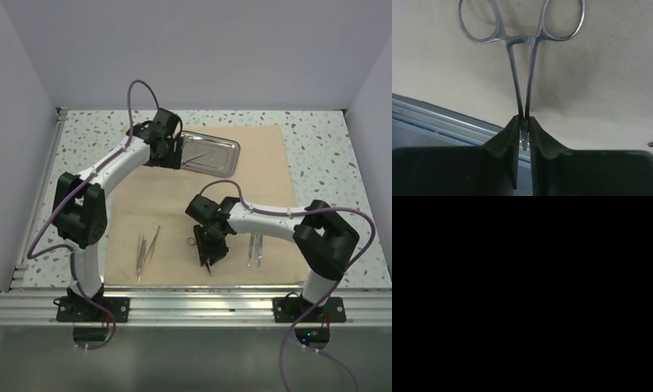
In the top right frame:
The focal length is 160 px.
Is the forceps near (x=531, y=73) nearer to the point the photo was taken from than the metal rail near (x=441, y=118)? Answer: Yes.
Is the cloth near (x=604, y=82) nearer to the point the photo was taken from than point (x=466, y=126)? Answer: Yes.
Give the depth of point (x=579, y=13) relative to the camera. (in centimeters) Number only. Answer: 8.9
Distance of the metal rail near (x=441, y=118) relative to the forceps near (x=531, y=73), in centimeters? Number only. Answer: 17.3
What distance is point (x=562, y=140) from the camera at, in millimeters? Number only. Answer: 194
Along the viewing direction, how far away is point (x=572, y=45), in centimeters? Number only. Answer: 10.4
